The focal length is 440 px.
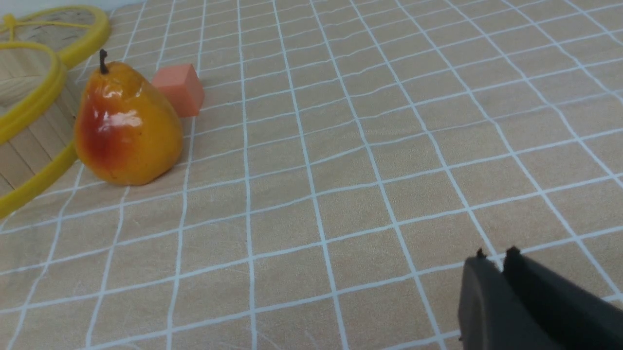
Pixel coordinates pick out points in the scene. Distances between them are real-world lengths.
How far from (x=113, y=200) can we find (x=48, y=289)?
8.2cm

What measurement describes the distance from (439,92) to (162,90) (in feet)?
0.81

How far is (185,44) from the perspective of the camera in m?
0.55

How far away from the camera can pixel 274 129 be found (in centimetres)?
38.9

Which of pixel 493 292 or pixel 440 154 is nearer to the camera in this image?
pixel 493 292

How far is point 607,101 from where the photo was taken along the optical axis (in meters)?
0.34

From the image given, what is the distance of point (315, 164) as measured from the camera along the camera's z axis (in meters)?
0.34

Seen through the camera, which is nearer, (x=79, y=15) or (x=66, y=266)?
(x=66, y=266)

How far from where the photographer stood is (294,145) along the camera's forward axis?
1.194ft

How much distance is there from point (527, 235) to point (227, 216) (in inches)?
7.76

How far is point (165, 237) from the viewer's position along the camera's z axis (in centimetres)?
31.1

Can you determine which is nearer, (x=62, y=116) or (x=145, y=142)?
(x=145, y=142)

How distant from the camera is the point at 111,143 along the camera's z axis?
0.32 m

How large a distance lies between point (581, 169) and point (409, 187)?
11.2 centimetres

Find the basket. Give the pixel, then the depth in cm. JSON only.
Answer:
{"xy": [29, 127], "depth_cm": 35.8}

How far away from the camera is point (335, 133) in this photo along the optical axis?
36.6cm

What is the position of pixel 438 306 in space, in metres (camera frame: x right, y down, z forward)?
(0.064, 0.067, 0.240)

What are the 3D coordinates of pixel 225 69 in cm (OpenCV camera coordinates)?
(-10.5, -12.5, 48.5)
